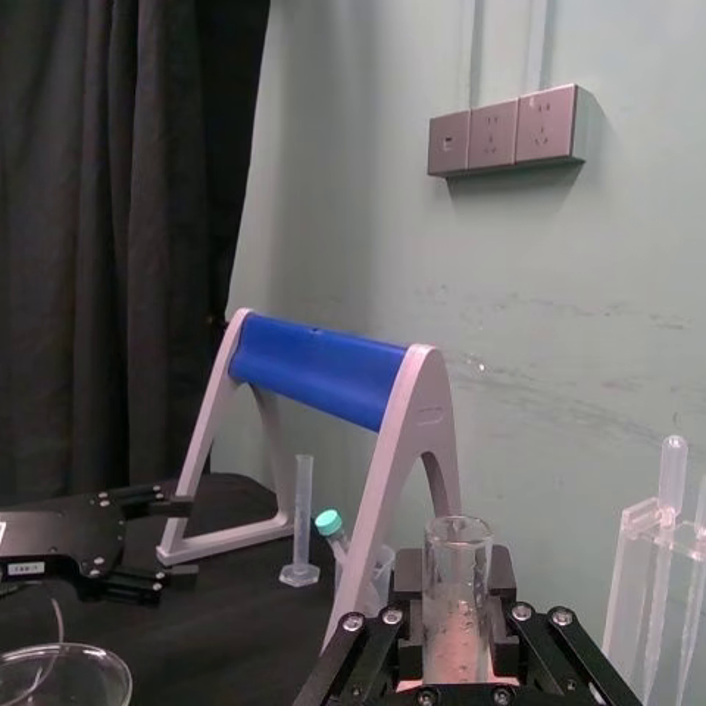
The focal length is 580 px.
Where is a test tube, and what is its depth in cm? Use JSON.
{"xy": [459, 661], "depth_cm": 14.6}
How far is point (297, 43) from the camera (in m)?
1.231
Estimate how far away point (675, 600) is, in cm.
63.4
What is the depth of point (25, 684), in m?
0.289
